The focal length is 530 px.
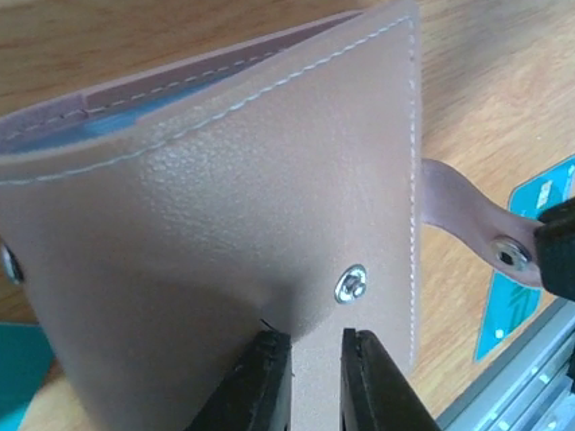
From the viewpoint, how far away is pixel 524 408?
1.012ft

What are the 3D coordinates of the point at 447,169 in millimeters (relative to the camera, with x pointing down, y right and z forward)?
(-11, 39, 125)

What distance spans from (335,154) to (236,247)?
0.023 meters

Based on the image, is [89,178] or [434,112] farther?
[434,112]

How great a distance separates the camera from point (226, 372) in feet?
0.301

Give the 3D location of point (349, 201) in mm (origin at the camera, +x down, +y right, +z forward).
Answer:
(-3, 11, 97)

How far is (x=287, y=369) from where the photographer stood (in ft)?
0.284

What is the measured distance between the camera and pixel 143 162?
65 millimetres

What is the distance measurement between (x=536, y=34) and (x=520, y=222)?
0.071 metres

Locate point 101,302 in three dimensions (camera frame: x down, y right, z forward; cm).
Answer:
(1.1, -2.5, 7.2)

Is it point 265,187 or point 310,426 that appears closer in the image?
point 265,187

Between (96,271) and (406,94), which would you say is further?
(406,94)

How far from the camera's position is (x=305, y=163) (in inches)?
3.34

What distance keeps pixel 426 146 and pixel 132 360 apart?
0.300 feet

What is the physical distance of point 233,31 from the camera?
0.086 meters

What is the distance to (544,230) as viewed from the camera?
0.110 meters

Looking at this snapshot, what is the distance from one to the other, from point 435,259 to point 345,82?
3.83 inches

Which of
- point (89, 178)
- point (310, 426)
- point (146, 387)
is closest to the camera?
point (89, 178)

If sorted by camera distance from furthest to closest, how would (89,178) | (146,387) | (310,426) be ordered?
(310,426) > (146,387) > (89,178)

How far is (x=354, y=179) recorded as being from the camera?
0.096m

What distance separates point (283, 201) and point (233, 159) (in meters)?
0.014

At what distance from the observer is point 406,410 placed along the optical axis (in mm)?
66

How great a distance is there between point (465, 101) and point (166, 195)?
0.100m
